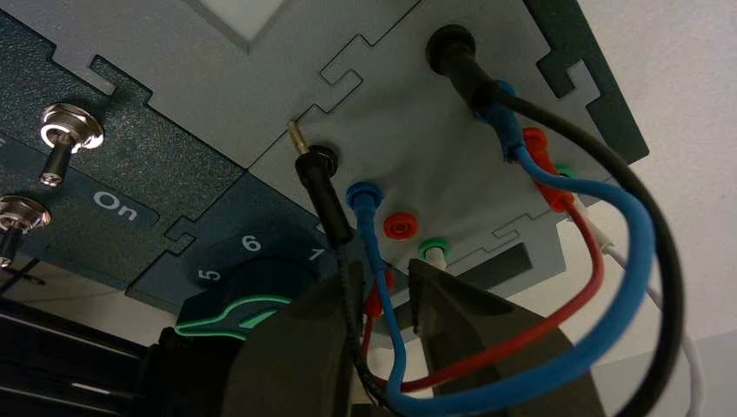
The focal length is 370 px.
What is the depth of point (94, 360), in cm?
35.4
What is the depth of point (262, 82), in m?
0.11
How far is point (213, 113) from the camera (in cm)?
11.7
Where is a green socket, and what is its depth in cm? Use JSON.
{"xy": [426, 247], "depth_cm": 16.2}
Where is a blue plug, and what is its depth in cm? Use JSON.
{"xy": [363, 195], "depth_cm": 13.9}
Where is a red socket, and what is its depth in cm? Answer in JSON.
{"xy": [401, 226], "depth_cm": 15.5}
